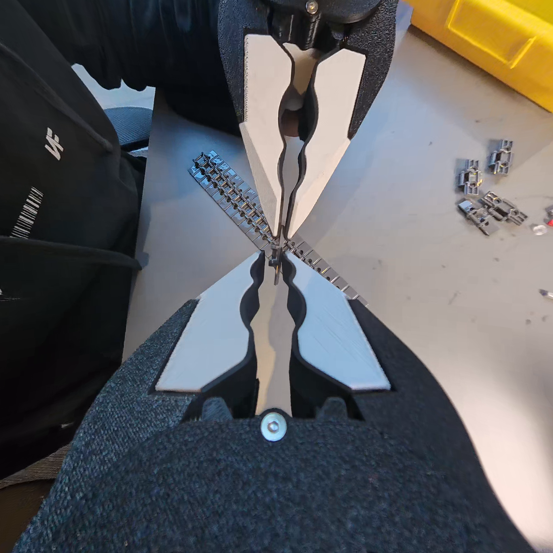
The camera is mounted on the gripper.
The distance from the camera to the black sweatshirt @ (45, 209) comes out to 176 mm.
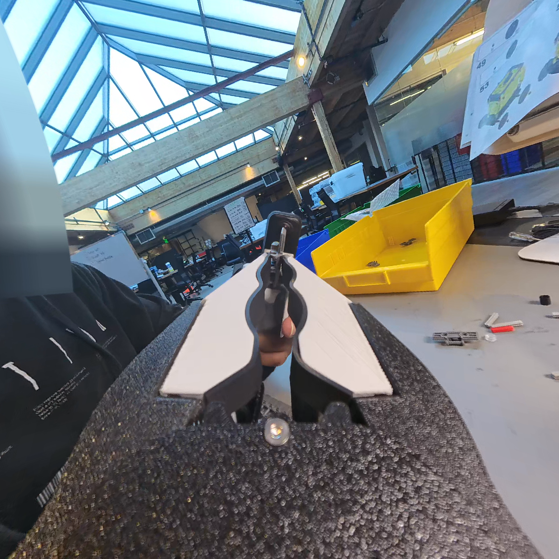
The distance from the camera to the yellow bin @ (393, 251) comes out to 572 mm.
